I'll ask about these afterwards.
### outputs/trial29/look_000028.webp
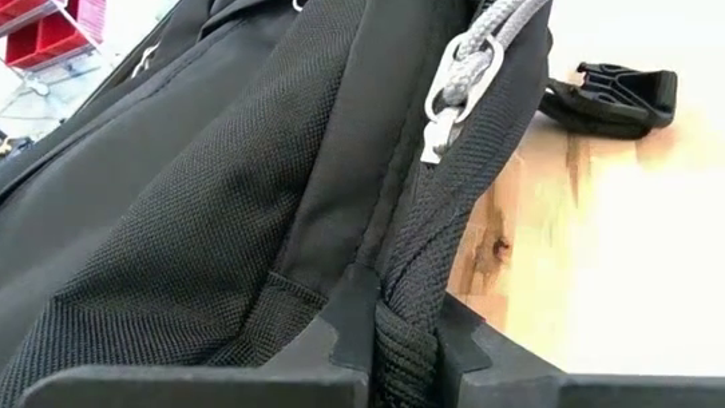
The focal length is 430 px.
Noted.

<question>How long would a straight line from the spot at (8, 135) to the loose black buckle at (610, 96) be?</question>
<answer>Approximately 392.2 cm</answer>
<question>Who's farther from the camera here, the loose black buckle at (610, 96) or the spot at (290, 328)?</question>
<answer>The loose black buckle at (610, 96)</answer>
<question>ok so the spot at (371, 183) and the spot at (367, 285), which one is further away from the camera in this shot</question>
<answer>The spot at (371, 183)</answer>
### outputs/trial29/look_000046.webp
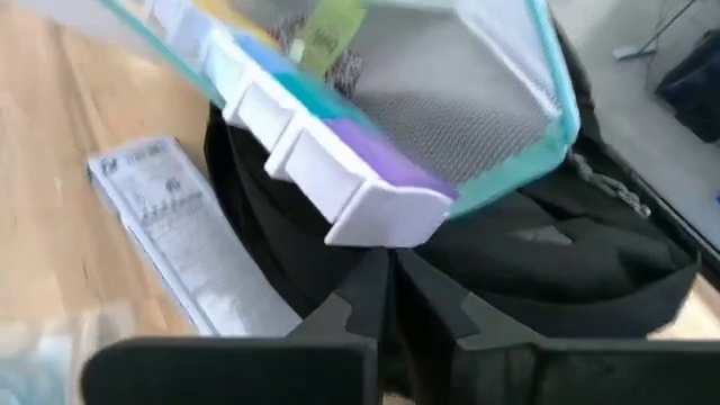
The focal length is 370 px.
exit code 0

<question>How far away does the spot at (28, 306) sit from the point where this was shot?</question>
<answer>Approximately 17.3 cm</answer>
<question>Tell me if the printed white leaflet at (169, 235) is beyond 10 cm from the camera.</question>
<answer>Yes</answer>
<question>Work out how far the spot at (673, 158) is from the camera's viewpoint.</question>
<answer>Approximately 197.1 cm</answer>
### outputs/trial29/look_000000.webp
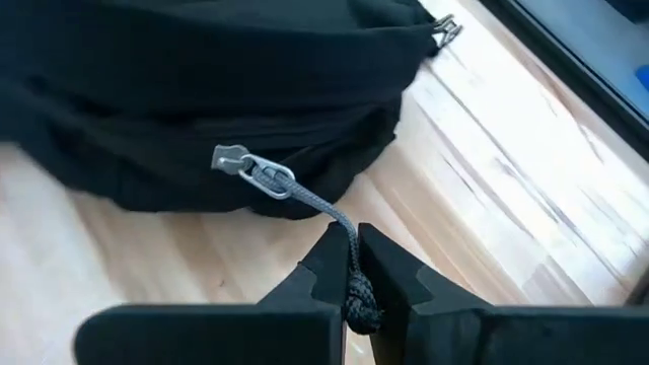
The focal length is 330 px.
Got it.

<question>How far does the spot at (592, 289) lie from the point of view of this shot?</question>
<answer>Approximately 24.6 cm</answer>
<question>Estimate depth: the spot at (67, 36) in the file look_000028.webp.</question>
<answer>Approximately 314.5 cm</answer>
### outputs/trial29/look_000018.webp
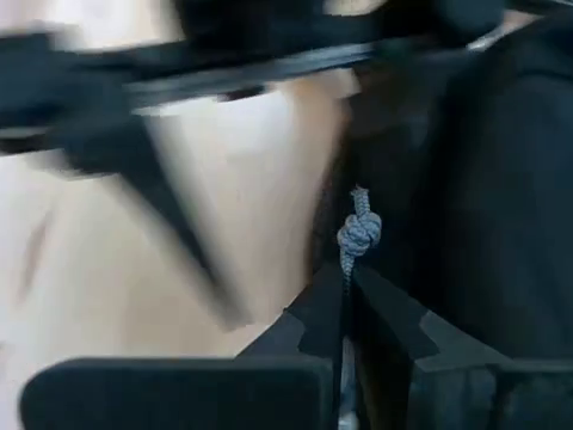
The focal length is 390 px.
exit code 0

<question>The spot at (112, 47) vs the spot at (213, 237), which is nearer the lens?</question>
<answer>The spot at (213, 237)</answer>
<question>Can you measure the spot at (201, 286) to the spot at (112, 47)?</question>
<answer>Approximately 18.8 cm</answer>
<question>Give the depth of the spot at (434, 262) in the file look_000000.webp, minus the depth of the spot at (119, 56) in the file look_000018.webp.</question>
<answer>11.0 cm</answer>
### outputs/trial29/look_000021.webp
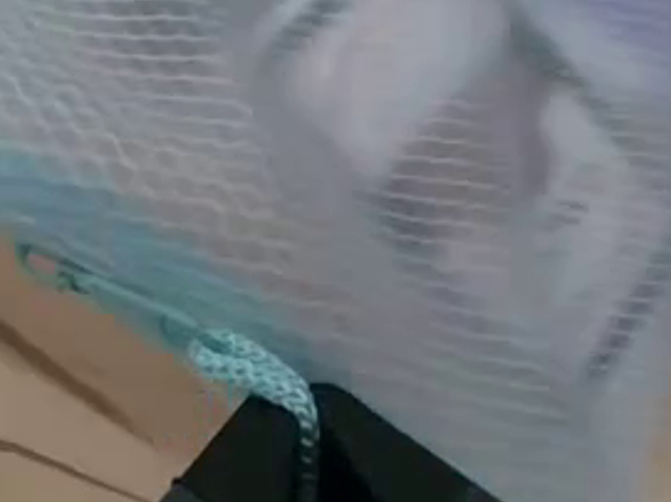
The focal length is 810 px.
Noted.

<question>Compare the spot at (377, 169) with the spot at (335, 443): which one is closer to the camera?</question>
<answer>The spot at (335, 443)</answer>
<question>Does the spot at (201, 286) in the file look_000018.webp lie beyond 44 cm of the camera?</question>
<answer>No</answer>
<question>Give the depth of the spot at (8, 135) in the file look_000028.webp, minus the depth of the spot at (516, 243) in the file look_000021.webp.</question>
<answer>284.5 cm</answer>
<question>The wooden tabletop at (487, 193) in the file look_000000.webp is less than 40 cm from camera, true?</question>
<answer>Yes</answer>
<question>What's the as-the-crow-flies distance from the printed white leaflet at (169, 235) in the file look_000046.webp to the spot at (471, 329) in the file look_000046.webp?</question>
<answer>Approximately 19.4 cm</answer>
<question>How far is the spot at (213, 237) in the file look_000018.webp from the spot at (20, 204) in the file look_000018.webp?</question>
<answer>Approximately 9.9 cm</answer>
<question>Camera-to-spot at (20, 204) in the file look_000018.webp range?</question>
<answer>Approximately 20.9 cm</answer>
